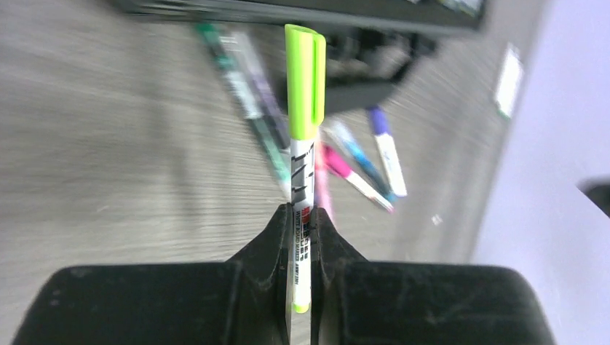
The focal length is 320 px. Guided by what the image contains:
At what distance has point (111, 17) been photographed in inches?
5.49

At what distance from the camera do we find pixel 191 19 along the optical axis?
14.4 cm

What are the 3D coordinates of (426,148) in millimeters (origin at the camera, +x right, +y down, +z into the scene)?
(157, -30, 405)

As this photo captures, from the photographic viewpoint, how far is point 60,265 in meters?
0.15

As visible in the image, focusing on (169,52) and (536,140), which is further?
(536,140)

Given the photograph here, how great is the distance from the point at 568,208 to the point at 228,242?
70.4 centimetres

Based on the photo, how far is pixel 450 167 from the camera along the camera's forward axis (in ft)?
1.58

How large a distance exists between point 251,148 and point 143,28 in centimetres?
9.1

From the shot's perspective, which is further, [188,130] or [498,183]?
[498,183]

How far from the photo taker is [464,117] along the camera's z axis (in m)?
0.48

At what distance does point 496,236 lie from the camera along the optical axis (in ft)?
2.28

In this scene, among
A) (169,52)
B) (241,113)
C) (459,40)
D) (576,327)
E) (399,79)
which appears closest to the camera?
(169,52)

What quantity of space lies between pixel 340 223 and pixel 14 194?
0.777 ft

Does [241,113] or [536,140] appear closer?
[241,113]

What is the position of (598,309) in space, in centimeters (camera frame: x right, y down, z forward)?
(55.1, 25.8, 58.4)

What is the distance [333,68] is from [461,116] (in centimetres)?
31.4

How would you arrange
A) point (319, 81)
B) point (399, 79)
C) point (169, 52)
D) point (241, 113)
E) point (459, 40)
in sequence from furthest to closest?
point (459, 40)
point (399, 79)
point (241, 113)
point (169, 52)
point (319, 81)

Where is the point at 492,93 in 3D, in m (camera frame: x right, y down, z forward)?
(0.325, -0.137, 0.542)

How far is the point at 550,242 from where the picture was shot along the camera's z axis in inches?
24.99

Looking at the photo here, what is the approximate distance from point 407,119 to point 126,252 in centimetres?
29.8

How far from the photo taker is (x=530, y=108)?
0.67 metres

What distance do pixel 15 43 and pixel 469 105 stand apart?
20.17 inches

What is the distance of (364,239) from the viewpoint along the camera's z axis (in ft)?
1.13
